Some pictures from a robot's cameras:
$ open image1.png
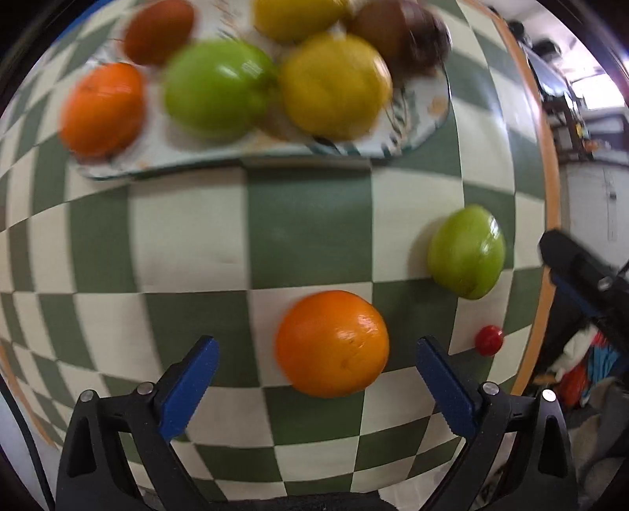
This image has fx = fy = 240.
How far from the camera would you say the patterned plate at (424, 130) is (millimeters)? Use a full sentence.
Looking through the camera, the patterned plate at (424, 130) is about 125 mm away.

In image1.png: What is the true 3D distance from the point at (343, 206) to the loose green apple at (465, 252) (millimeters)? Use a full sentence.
The Euclidean distance from the point at (343, 206) to the loose green apple at (465, 252) measures 82 mm.

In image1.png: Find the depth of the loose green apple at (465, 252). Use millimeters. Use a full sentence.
The distance from the camera to the loose green apple at (465, 252) is 126 mm.

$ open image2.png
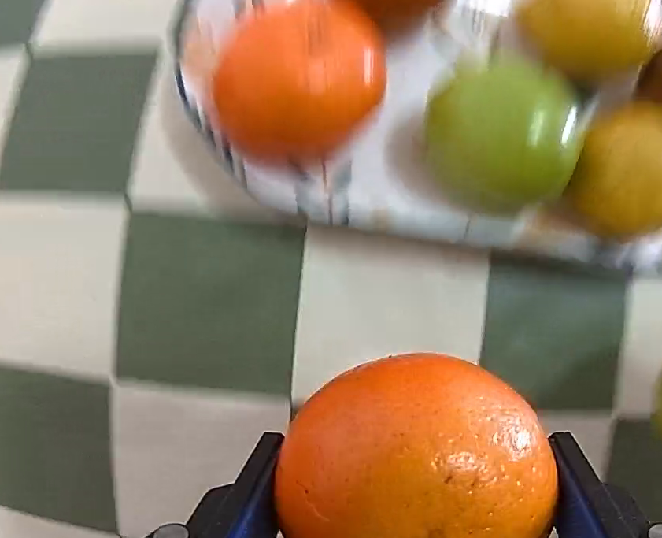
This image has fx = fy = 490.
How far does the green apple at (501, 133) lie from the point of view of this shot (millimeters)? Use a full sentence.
The green apple at (501, 133) sits 173 mm from the camera.

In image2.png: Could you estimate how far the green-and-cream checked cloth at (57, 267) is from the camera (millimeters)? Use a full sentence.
Seen from the camera, the green-and-cream checked cloth at (57, 267) lies at a depth of 206 mm.

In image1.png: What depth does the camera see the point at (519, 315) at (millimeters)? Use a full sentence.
Looking through the camera, the point at (519, 315) is about 200 mm away.

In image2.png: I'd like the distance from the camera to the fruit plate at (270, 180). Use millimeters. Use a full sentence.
The fruit plate at (270, 180) sits 213 mm from the camera.

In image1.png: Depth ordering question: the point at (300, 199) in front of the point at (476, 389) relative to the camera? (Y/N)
N

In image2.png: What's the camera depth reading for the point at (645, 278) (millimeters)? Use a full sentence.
The point at (645, 278) is at a depth of 227 mm.

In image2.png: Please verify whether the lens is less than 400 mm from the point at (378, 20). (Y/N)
Y

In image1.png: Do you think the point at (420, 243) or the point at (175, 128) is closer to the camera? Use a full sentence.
Looking at the point at (420, 243) and the point at (175, 128), the camera sits closer to the point at (175, 128).

